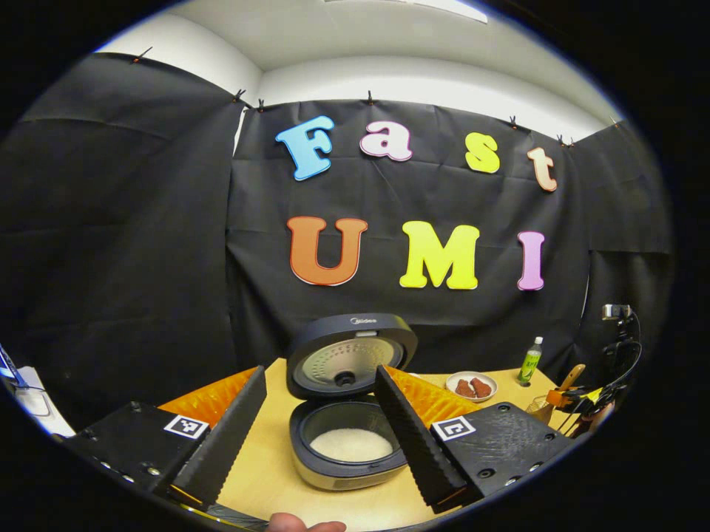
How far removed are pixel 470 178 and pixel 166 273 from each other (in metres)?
1.291

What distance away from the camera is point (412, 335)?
351mm

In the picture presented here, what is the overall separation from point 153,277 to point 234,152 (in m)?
0.736

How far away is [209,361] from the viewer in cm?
79.4

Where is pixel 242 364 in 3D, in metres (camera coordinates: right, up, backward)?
(-0.540, -0.552, -0.965)

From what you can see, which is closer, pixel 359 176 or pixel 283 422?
pixel 283 422

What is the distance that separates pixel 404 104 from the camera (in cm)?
87.0

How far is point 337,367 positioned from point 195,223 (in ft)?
2.580

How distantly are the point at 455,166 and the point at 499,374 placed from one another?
3.297 ft

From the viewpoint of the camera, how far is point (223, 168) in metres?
0.831

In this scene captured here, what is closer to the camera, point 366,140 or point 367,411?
point 367,411

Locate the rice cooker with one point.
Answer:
(350, 443)

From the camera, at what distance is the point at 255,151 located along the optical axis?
92.0cm

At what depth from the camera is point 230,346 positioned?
0.911 metres

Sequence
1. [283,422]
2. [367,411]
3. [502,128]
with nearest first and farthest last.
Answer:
1. [367,411]
2. [283,422]
3. [502,128]

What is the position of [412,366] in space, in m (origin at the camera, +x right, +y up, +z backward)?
(0.263, -0.499, -0.939)

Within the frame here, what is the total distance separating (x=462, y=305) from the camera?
3.013ft

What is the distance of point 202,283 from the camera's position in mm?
788
